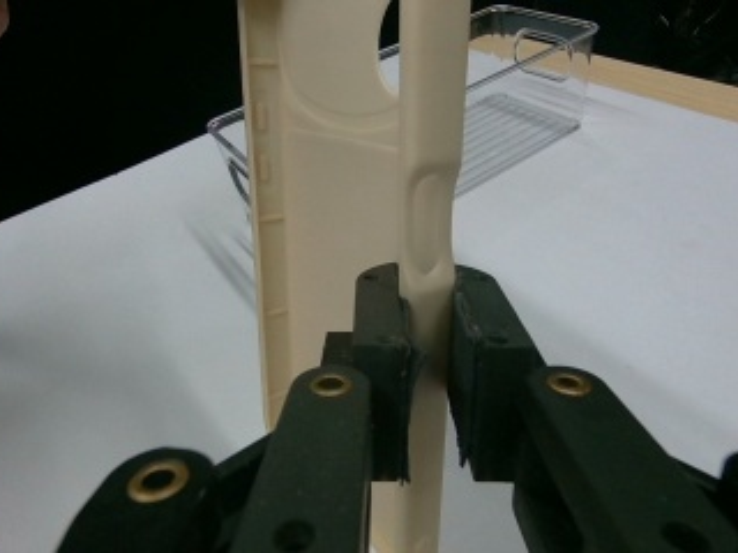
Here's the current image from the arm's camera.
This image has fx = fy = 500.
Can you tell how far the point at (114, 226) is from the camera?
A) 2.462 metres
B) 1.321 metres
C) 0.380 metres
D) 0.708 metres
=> C) 0.380 metres
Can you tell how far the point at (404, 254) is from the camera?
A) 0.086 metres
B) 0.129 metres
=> A) 0.086 metres
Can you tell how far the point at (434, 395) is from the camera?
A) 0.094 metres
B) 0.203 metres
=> A) 0.094 metres
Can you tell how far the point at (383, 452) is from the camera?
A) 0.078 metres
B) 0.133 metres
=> A) 0.078 metres
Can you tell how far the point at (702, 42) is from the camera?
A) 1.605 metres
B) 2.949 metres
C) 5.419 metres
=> A) 1.605 metres
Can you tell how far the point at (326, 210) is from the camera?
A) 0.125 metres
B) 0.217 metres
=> A) 0.125 metres
